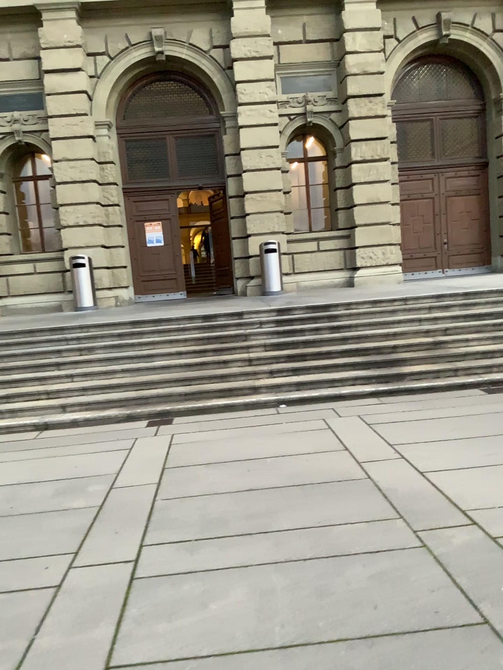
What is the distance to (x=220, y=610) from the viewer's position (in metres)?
2.73

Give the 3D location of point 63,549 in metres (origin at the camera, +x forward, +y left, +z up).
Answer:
(3.51, 1.18, -1.40)

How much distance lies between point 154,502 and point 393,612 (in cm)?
206

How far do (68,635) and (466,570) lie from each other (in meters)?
2.02

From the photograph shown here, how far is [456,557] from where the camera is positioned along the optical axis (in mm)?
3053

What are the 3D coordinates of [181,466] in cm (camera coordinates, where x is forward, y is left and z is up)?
(489, 61, -122)

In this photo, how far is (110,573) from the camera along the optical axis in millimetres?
3166

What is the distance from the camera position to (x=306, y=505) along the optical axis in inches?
154

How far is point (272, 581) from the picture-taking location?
295 centimetres

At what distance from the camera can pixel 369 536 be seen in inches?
133

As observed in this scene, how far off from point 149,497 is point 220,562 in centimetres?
123

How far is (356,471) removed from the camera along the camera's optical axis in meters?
4.47

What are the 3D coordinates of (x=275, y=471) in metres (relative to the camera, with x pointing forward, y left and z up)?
(4.61, -0.20, -1.19)

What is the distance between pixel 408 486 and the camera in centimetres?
408

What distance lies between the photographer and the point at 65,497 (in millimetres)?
4363
